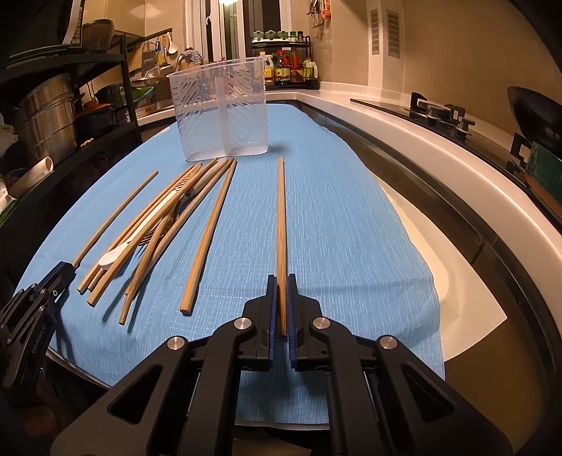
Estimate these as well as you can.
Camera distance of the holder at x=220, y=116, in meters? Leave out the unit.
0.286

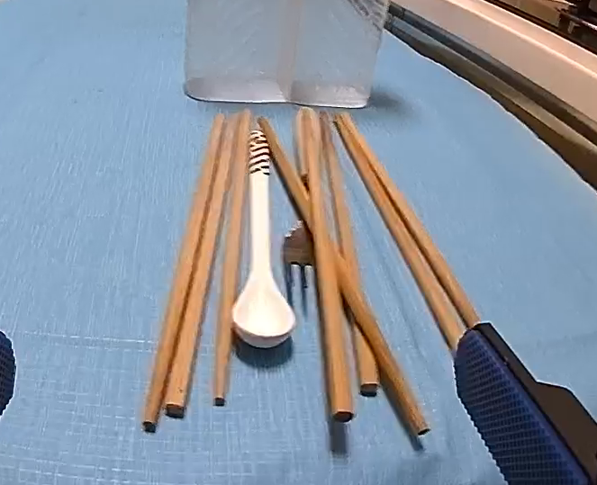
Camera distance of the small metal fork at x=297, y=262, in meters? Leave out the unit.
0.250

